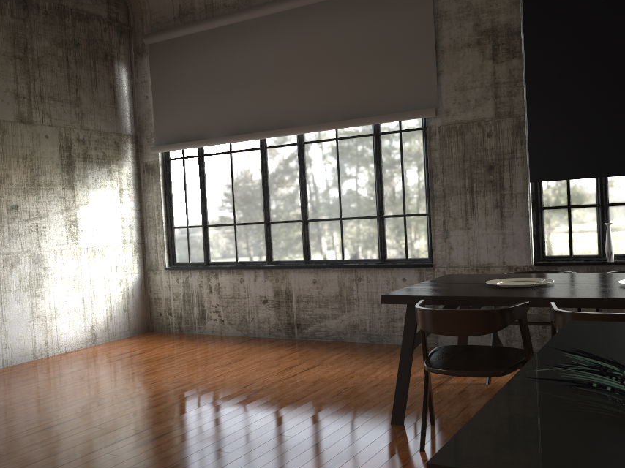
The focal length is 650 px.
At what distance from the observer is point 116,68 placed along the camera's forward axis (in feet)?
31.9

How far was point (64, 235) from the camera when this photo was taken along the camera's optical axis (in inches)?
347

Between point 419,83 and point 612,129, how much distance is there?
86.4 inches

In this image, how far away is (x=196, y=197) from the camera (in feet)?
31.7

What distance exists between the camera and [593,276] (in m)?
5.44

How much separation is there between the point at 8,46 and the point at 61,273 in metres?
2.97

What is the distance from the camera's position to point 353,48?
809 cm

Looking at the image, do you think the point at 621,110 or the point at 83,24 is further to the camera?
the point at 83,24

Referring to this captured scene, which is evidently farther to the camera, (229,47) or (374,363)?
(229,47)

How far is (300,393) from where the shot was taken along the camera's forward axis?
6013mm

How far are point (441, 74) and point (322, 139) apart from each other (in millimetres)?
1792

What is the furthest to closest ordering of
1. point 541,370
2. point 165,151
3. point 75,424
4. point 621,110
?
point 165,151
point 621,110
point 75,424
point 541,370

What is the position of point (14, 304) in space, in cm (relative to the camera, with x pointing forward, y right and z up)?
(814, -372, -88)

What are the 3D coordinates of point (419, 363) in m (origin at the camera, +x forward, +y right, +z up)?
(6.94, 1.15, -1.40)

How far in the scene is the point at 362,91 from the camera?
806 centimetres

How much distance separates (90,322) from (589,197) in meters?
6.68

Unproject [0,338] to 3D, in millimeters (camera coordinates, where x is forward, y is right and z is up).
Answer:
(7956, -3811, -1283)

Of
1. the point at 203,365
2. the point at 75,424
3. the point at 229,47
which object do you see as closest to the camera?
the point at 75,424

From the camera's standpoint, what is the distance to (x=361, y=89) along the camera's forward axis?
26.4ft

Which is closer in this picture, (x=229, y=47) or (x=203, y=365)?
(x=203, y=365)

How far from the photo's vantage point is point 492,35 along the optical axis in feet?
23.8

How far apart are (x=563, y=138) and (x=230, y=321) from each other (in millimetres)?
5089

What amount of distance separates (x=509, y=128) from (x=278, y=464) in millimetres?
4656
